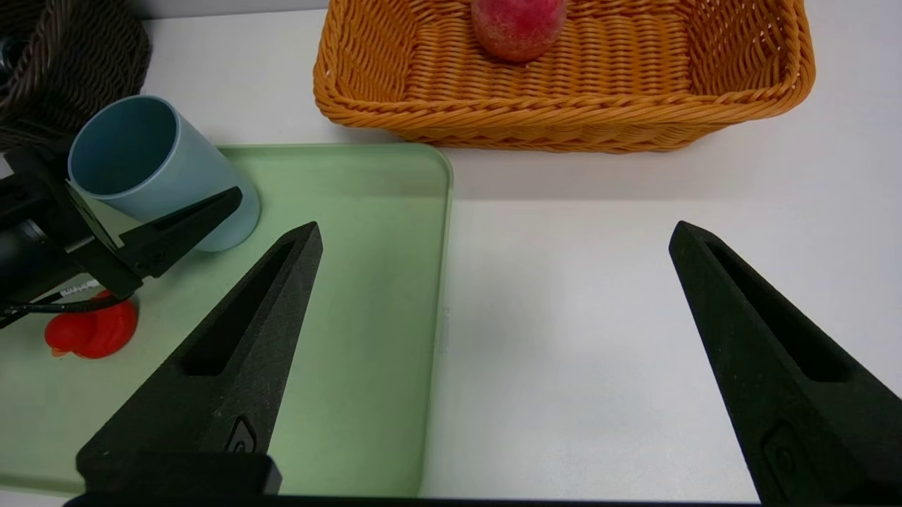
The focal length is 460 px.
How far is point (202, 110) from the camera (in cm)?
41.8
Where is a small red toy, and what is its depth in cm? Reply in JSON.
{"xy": [92, 329], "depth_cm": 31.8}
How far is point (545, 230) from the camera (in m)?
0.333
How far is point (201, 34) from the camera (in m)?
0.454
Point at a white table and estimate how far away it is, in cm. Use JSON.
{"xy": [600, 317], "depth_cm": 30.6}
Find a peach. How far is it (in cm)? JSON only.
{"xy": [517, 25], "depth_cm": 32.3}
